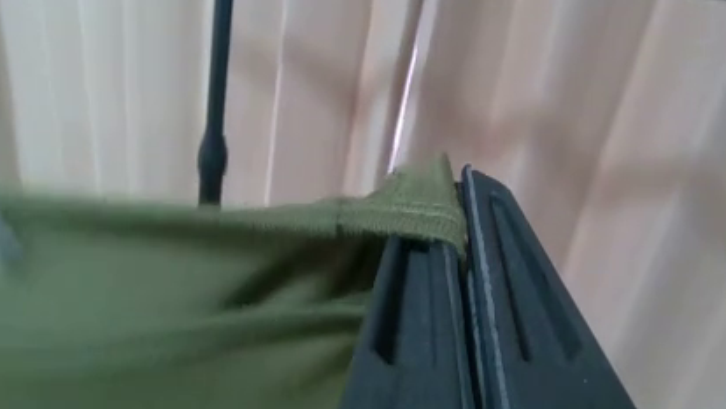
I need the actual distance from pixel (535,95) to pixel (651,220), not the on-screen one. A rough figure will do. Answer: About 0.21 m.
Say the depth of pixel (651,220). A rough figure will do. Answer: About 0.68 m from the camera.
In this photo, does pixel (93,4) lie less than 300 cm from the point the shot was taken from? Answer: yep
